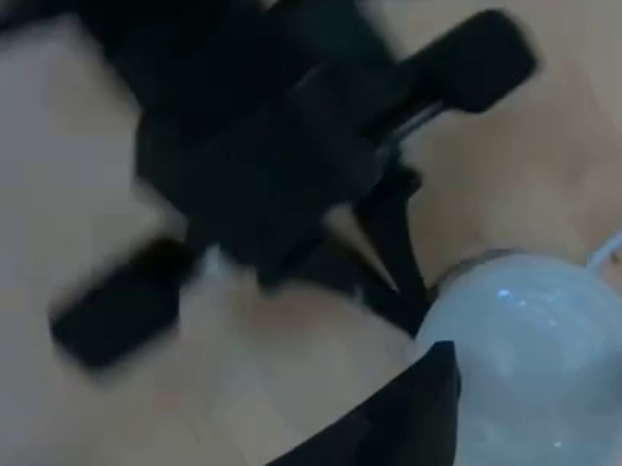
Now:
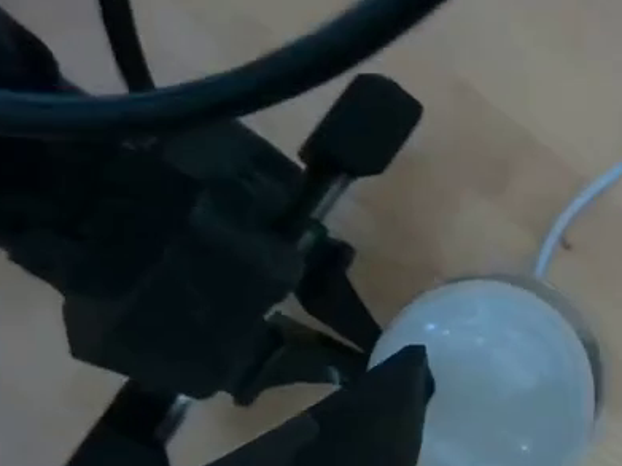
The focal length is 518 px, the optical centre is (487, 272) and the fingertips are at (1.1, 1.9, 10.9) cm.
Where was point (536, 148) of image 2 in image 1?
out of view
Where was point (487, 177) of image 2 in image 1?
[562, 163]
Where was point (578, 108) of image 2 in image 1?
out of view
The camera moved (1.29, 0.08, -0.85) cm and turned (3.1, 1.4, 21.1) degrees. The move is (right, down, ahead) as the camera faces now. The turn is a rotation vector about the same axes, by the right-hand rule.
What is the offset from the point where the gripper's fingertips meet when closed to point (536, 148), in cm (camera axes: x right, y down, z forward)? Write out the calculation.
Same point in image 1: out of view, so can't triangulate
Estimated depth: about 26.7 cm
Right of the camera = (x - centre x) * depth / focal length = (536 - 487) * 26.7 / 518 = 2.5 cm
Down from the camera = (y - centre y) * depth / focal length = (148 - 272) * 26.7 / 518 = -6.4 cm
Offset = (right, down, depth) - fingertips = (2.5, -6.4, 26.7) - (1.1, 1.9, 10.9) = (1.4, -8.3, 15.8) cm
Between the fingers? no
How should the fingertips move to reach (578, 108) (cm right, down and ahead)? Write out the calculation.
Same point in image 1: out of view, so can't triangulate
Estimated depth: about 26.9 cm
Right of the camera = (x - centre x) * depth / focal length = (578 - 487) * 26.9 / 518 = 4.7 cm
Down from the camera = (y - centre y) * depth / focal length = (108 - 272) * 26.9 / 518 = -8.5 cm
Offset = (right, down, depth) - fingertips = (4.7, -8.5, 26.9) - (1.1, 1.9, 10.9) = (3.6, -10.4, 16.0) cm
Between the fingers? no
